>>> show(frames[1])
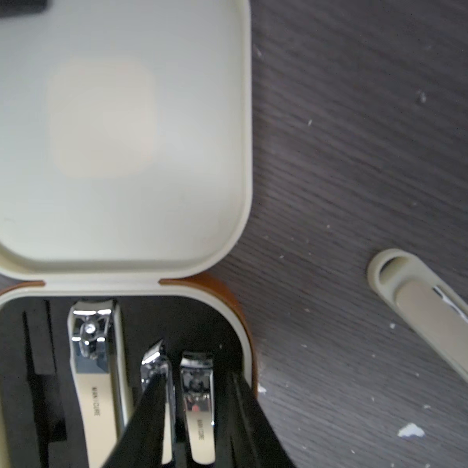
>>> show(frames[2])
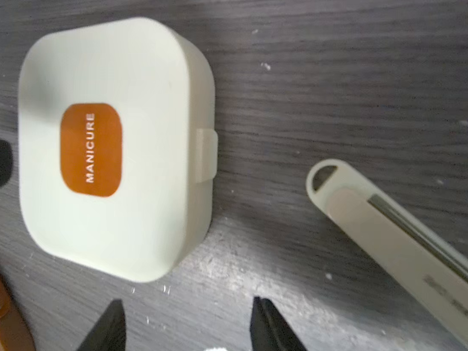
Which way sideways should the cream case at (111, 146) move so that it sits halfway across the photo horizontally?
right
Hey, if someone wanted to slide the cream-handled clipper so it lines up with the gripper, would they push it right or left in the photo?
left
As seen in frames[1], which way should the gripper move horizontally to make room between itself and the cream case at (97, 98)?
right
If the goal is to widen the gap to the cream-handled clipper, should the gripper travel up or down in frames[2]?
down
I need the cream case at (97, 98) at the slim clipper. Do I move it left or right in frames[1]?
right
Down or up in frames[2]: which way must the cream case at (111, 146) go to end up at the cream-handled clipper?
down
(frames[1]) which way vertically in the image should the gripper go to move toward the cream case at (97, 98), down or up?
up
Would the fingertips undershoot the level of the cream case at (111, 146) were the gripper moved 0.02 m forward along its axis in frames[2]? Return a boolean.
True
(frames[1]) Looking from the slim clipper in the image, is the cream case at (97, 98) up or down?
up
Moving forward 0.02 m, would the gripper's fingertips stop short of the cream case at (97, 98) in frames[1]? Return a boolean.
True
